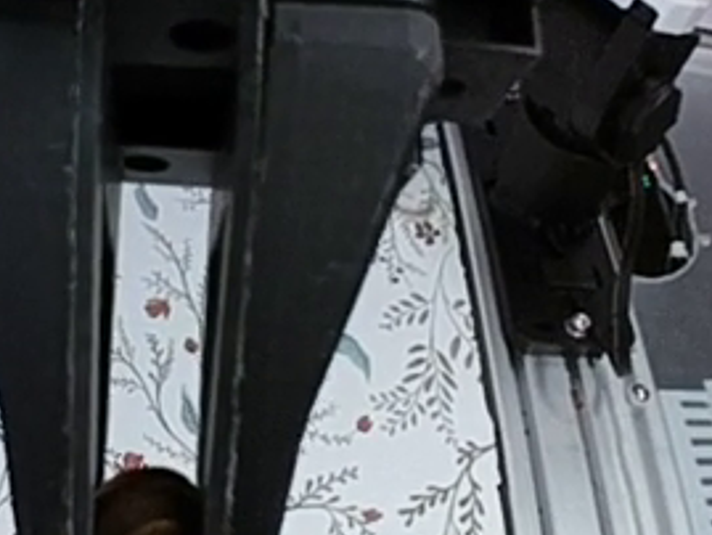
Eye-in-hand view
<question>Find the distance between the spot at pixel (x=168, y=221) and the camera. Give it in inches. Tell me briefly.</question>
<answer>Maybe 17.4 inches.</answer>
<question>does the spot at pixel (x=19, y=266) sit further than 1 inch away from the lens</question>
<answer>Yes.</answer>
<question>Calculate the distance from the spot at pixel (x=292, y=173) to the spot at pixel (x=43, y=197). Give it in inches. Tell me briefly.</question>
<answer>Looks like 1.0 inches.</answer>
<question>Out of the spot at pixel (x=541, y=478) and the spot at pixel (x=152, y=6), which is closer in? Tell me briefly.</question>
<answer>Should be the spot at pixel (x=152, y=6).</answer>
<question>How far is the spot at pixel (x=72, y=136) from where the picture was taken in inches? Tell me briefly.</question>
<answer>About 3.5 inches from the camera.</answer>
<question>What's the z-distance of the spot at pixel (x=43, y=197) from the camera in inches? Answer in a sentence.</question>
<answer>I'd say 3.5 inches.</answer>
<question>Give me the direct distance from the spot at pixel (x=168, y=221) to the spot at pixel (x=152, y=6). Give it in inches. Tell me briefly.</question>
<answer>Roughly 14.1 inches in a straight line.</answer>
